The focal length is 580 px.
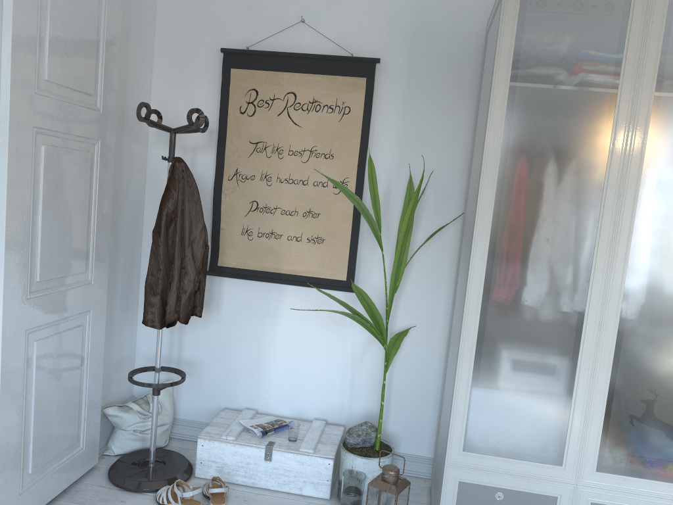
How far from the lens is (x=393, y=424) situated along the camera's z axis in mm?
2973

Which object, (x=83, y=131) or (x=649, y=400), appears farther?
(x=649, y=400)

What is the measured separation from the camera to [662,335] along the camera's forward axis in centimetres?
365

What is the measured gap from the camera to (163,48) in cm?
295

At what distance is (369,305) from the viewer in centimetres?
237

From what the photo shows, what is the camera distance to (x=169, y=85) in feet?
9.74

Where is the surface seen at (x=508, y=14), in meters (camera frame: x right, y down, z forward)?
(0.59, -0.86, 2.01)

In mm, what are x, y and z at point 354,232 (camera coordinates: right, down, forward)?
(89, -152, 2874)

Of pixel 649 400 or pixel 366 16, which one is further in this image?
pixel 649 400

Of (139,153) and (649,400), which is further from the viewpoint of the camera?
(649,400)

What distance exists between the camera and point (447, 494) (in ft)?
7.23

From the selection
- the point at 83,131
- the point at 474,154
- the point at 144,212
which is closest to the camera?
the point at 83,131

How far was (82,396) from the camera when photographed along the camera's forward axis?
8.27 ft

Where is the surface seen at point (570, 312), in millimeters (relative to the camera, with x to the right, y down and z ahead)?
(1642, 342, 4083)

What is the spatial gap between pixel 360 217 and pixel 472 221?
0.75 meters

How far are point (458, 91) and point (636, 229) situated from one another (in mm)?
2188

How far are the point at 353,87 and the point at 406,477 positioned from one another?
1.93 meters

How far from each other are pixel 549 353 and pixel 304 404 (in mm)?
1966

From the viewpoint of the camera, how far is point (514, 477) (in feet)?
7.08

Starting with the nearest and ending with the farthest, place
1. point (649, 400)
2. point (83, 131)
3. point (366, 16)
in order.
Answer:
point (83, 131), point (366, 16), point (649, 400)

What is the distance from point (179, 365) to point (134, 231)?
29.3 inches

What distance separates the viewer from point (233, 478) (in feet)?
8.78

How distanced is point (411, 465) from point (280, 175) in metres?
1.60
